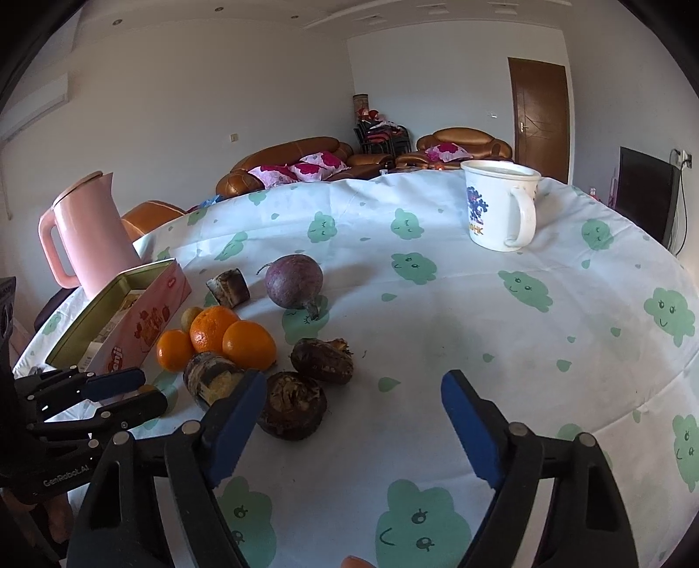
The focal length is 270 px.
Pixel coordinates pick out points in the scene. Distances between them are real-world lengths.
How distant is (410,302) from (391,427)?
0.115 m

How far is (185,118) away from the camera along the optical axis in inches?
71.01

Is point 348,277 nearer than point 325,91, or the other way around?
point 348,277

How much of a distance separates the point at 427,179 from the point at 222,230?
34.8 cm

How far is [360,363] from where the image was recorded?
18.1cm

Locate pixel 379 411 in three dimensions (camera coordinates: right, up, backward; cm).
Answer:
(1.6, -6.5, -14.8)

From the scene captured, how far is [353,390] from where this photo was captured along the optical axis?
0.536 feet

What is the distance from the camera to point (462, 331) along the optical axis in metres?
0.190

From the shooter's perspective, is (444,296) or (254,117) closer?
(444,296)

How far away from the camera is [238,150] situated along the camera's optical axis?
2.451 metres

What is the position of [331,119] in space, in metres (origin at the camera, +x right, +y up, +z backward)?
(-0.319, 2.753, -3.384)

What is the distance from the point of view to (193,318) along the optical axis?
0.221 metres

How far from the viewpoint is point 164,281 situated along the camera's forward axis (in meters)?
0.254

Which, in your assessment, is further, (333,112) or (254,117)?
(333,112)

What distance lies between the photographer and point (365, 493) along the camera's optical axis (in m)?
0.109

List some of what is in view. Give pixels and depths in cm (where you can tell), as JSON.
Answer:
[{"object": "pink kettle", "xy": [87, 238]}, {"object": "tin", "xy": [126, 323], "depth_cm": 19.3}, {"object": "white printed mug", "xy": [500, 206], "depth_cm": 24.5}, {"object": "dark tuber", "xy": [292, 411], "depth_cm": 13.3}]

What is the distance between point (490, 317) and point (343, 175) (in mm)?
2844

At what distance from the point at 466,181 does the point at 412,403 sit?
25.6cm
